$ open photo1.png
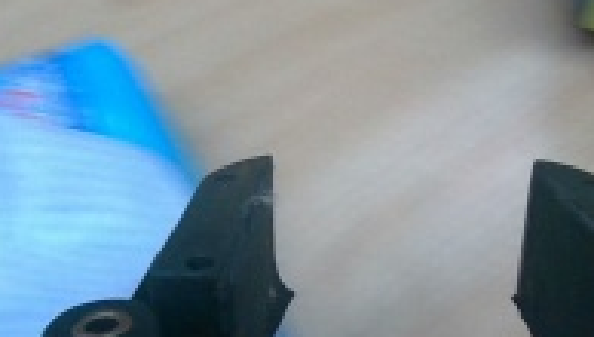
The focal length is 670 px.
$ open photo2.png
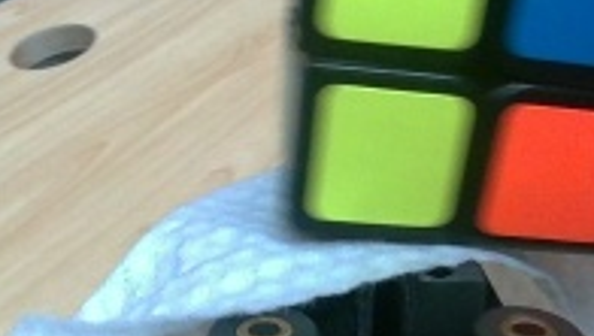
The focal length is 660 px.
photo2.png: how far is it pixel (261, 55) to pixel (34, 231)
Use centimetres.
14.6

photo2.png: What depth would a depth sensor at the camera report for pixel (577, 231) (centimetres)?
6.2

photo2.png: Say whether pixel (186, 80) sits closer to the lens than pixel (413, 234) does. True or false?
false

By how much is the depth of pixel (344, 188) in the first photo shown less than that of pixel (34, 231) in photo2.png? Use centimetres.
5.0

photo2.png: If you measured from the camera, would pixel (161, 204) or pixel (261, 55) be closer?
pixel (161, 204)

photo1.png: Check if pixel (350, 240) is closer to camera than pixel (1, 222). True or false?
false

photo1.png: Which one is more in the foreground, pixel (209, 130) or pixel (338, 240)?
pixel (338, 240)

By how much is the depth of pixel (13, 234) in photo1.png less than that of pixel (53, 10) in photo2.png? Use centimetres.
27.7

